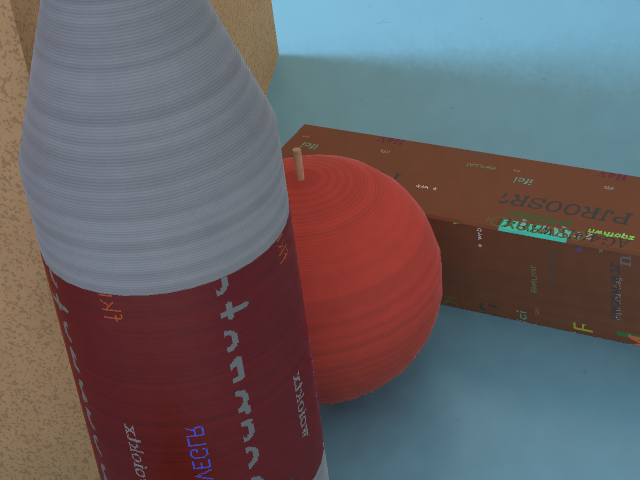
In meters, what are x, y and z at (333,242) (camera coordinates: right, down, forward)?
(0.004, 0.001, 0.411)

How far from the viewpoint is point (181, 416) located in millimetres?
334

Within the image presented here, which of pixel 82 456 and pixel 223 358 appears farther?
pixel 82 456

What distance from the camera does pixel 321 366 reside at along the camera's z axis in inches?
16.40

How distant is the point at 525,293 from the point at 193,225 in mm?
190

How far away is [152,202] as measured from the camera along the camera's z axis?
0.990ft

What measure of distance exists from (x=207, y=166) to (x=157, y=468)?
83 mm

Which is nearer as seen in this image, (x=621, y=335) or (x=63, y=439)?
(x=63, y=439)

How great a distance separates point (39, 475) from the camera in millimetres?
418

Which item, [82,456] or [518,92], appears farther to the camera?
[518,92]

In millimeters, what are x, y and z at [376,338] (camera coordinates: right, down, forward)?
(17, 29, 417)

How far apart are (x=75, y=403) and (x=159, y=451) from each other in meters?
0.067

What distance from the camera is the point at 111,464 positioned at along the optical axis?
0.354 m

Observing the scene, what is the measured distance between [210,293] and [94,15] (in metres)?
0.067

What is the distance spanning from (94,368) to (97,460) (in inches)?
1.55

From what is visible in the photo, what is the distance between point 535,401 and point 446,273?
59 millimetres

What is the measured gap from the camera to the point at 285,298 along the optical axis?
0.337m

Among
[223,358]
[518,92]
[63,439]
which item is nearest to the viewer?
[223,358]

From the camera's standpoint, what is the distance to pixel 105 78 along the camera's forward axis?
295mm

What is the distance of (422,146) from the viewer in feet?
1.672

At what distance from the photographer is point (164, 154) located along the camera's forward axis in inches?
11.81

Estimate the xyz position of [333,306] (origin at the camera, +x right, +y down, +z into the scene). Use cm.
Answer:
(0.4, 1.9, 40.9)

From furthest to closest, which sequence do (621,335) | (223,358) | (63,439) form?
(621,335) > (63,439) > (223,358)
